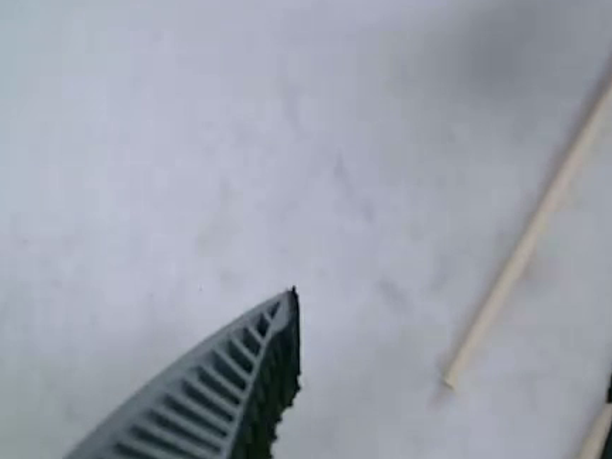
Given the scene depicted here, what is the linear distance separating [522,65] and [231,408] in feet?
0.634

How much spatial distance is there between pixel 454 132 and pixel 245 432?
167 mm

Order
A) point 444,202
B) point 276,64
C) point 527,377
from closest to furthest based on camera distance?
point 527,377, point 444,202, point 276,64

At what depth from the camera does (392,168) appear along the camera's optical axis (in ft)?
0.761

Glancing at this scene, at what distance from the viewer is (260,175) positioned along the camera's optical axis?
24.5 cm

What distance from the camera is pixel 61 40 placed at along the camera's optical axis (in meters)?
0.311

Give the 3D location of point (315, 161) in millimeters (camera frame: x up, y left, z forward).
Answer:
(26, -4, 242)

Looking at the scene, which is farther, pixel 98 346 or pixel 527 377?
pixel 98 346

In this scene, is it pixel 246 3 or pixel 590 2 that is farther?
pixel 246 3

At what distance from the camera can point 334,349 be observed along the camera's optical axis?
0.207 metres

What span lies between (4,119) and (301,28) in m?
0.141

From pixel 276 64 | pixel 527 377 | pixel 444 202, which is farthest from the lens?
pixel 276 64

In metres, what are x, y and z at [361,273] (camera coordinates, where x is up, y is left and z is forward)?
(-0.015, -0.019, 0.217)

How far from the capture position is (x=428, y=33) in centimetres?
25.7

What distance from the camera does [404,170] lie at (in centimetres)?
23.0

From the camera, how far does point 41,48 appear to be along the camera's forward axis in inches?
12.23

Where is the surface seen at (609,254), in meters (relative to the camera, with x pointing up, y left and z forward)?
(-0.008, -0.095, 0.198)

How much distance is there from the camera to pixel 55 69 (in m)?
0.301

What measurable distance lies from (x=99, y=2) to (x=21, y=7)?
45 mm

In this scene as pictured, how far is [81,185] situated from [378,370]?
0.475ft

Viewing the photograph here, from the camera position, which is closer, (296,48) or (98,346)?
(98,346)

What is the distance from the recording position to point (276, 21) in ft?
0.923

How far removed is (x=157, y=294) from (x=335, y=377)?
0.073m
